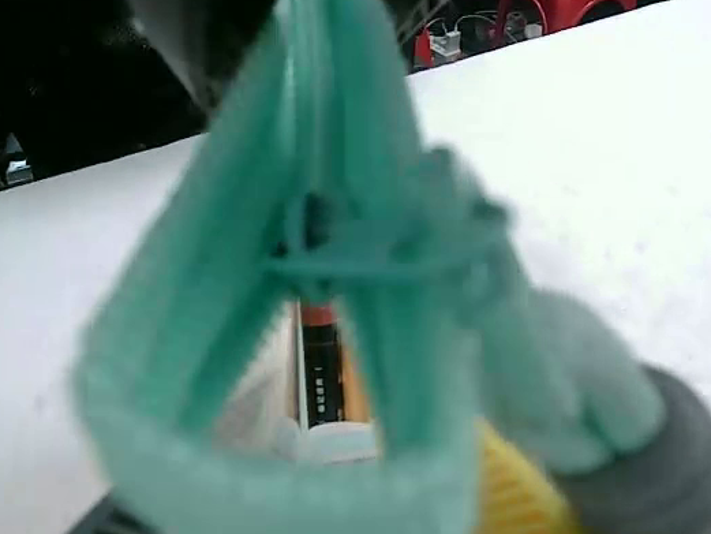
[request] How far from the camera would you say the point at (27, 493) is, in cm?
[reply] 26.9
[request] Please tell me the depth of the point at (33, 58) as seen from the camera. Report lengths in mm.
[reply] 539
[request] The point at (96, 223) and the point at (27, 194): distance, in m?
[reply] 0.074
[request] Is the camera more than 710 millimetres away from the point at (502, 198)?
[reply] No.
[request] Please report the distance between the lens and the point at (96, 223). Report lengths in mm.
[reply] 409
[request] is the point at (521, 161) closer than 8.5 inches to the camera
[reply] No.
